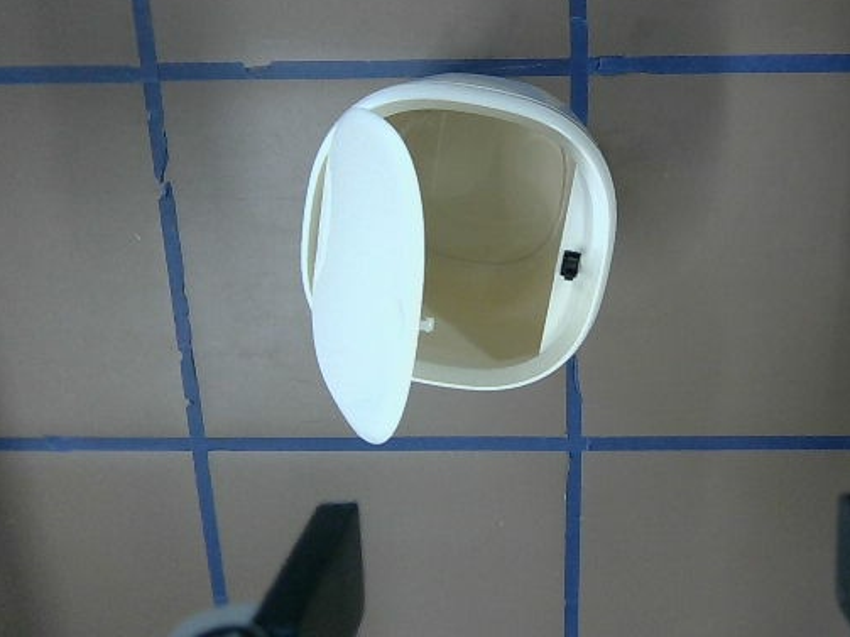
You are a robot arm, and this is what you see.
Distance from the claw tips to the lid at pixel (x=369, y=283) is estimated at six inches.
